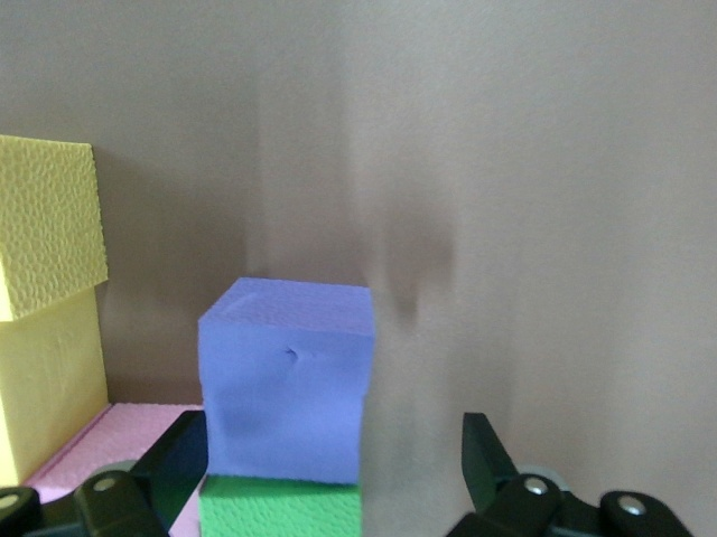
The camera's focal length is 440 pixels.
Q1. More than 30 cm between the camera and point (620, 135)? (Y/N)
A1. N.

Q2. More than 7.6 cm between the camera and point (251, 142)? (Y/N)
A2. Y.

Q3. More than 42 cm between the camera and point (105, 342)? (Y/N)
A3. N.

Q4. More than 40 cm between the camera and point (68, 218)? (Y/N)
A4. N.

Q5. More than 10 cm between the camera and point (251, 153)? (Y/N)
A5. Y.

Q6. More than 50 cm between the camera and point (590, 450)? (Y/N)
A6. N.

